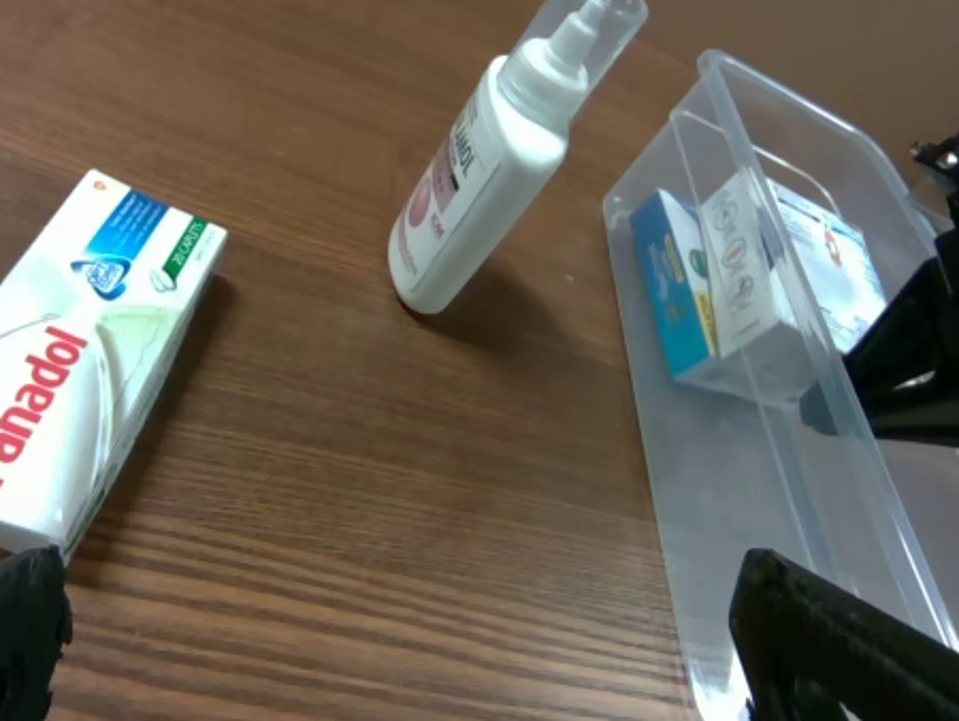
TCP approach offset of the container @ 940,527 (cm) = 16
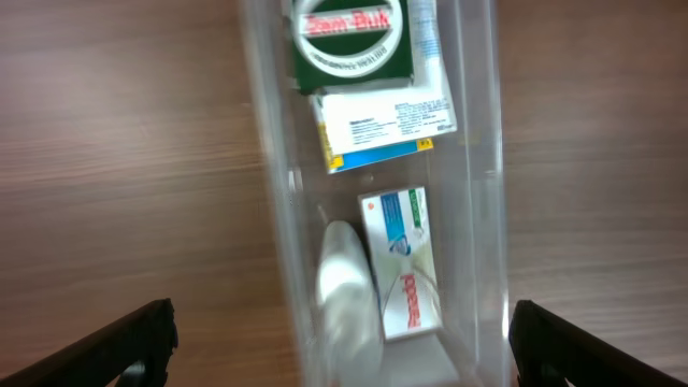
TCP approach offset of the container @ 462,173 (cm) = 21
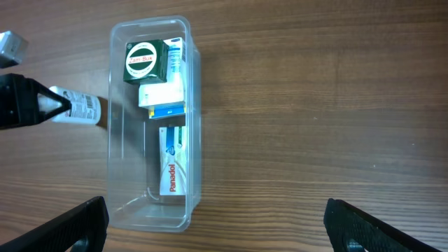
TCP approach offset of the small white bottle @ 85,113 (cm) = 32
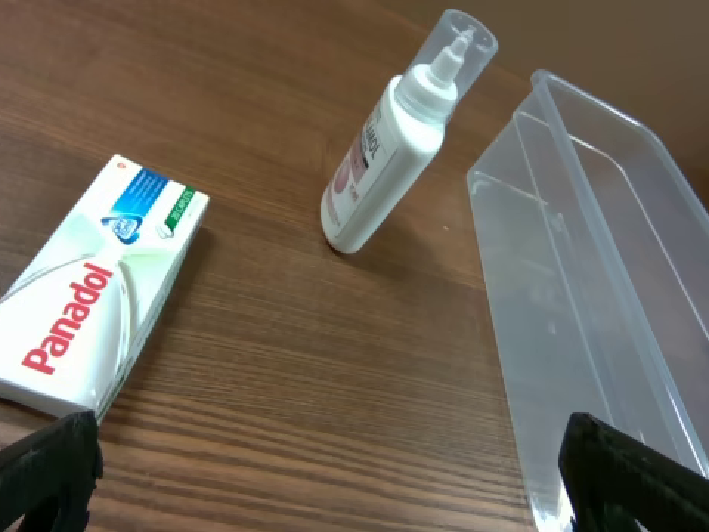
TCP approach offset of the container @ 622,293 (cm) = 13
